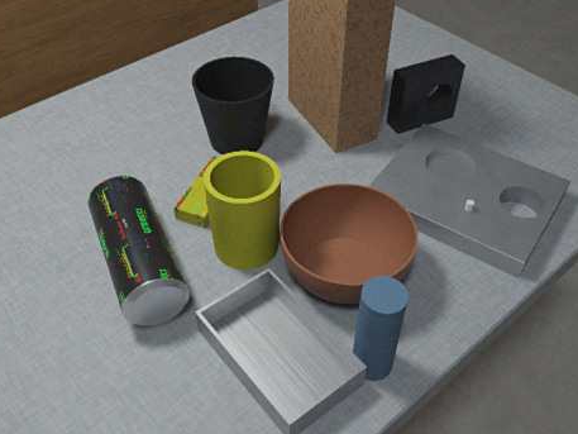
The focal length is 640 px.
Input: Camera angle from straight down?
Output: 44°
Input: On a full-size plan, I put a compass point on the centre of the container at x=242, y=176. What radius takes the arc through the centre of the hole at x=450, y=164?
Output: 21.4 cm
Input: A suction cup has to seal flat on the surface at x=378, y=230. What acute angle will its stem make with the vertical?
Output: 58°
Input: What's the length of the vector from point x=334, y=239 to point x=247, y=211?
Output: 10.8 cm
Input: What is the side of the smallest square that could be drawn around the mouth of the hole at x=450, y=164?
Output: 4.9 cm
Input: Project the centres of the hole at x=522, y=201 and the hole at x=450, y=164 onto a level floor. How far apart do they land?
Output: 7.7 cm
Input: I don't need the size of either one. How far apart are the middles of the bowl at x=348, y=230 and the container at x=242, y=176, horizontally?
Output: 9.1 cm
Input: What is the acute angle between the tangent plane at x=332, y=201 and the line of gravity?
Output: 12°
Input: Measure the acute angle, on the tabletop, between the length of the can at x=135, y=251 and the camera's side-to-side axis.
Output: 66°
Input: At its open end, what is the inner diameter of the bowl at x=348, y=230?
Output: 10.7 cm
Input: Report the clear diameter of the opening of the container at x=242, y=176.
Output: 5.2 cm
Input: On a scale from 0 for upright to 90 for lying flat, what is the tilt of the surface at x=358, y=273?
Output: 90°
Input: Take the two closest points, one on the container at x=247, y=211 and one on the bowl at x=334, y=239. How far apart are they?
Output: 0.5 cm
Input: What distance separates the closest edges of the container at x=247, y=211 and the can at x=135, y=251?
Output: 3.7 cm
